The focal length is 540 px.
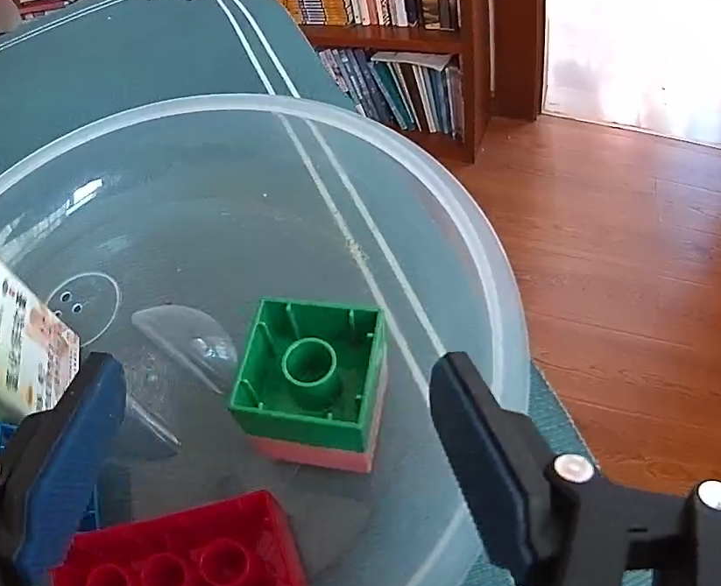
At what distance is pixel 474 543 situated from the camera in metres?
0.106

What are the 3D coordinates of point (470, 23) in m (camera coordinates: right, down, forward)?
(0.270, -0.598, 1.098)

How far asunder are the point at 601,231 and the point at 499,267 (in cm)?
114.3

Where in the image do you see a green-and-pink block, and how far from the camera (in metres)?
(314,394), 0.121 metres

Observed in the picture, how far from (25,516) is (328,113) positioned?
16.6 centimetres

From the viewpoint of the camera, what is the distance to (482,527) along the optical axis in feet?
0.282

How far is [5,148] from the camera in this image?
0.913 feet

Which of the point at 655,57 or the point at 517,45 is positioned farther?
the point at 655,57

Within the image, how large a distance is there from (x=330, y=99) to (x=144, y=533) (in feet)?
0.759

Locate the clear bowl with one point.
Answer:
(498, 254)

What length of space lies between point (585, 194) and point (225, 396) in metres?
1.262

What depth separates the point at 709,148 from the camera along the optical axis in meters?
1.304

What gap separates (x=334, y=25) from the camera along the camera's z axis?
1250 millimetres

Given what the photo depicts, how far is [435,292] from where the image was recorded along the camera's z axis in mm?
185

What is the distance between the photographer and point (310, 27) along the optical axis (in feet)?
4.159

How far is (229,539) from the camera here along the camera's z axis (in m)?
0.119

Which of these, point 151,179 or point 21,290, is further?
point 151,179

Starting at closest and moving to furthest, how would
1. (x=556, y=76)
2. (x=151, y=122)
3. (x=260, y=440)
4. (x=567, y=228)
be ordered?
(x=260, y=440), (x=151, y=122), (x=567, y=228), (x=556, y=76)

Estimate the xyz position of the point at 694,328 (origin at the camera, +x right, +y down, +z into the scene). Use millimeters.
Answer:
(690, 95, 955)
